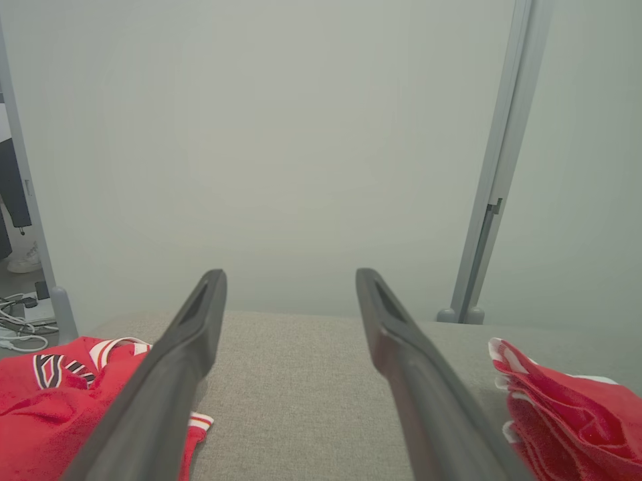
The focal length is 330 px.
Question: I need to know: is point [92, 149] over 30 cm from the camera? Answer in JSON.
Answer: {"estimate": true}

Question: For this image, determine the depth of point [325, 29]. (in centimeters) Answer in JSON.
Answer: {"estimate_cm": 61.7}

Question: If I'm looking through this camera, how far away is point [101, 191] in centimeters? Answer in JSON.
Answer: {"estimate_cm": 70.2}

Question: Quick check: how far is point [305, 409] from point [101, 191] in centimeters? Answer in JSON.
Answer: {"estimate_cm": 67.8}

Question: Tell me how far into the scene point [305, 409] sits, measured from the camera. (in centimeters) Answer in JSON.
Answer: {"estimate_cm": 30.3}

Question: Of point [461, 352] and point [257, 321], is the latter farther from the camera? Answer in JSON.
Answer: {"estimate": true}

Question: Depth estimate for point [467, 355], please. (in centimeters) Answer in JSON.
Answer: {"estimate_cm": 40.5}

